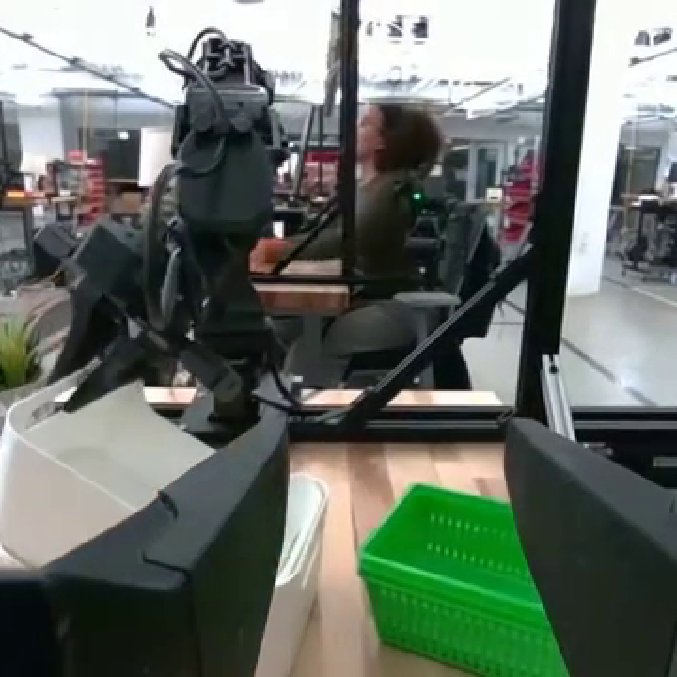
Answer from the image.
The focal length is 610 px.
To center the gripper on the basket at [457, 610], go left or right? right
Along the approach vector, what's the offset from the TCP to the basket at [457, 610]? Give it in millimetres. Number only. 203
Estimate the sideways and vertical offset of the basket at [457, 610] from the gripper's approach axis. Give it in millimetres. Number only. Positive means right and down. 55, 230
